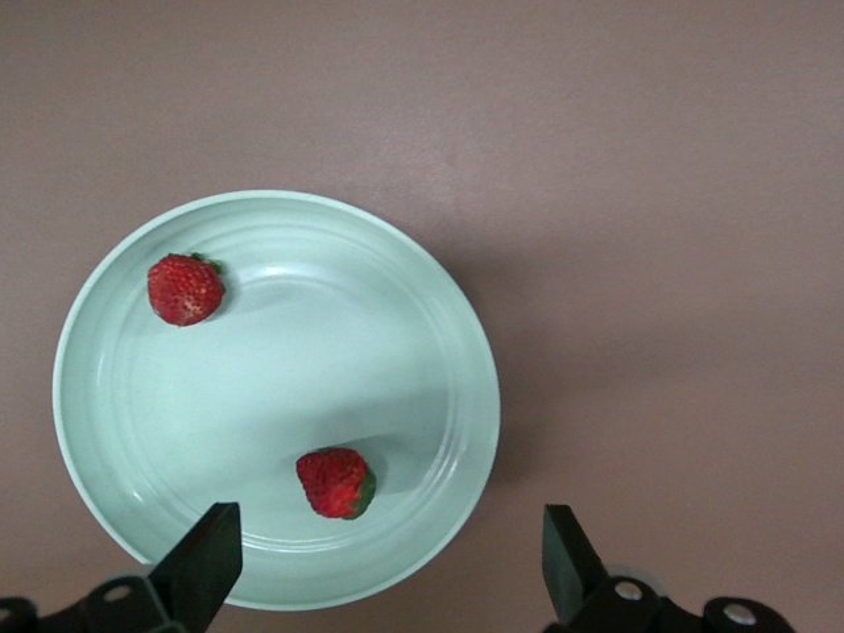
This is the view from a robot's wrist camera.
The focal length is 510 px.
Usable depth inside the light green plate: 1.7 cm
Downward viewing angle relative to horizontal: 80 degrees
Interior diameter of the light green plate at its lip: 18.9 cm
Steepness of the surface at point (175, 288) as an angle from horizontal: 15 degrees
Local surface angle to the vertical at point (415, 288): 67 degrees
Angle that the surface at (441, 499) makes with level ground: 20 degrees
